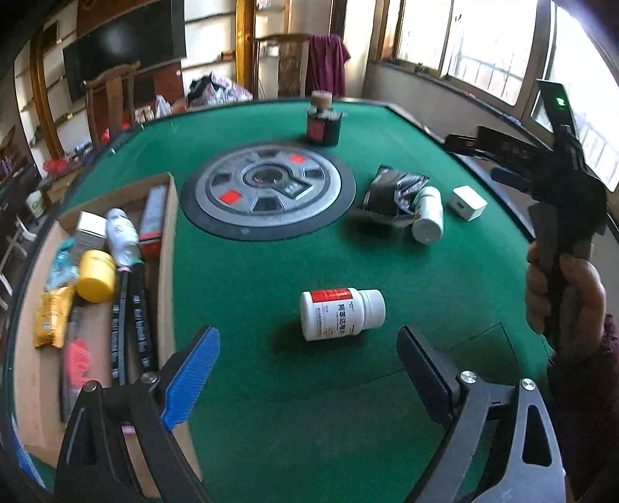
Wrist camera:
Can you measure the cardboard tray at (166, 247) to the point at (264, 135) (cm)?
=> 31 centimeters
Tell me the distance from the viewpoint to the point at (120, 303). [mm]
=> 152 millimeters
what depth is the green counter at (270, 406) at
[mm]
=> 137 millimeters
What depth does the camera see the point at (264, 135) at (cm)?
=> 39 centimeters
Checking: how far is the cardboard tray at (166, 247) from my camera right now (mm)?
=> 177 millimeters
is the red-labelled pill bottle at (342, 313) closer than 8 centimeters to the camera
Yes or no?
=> no
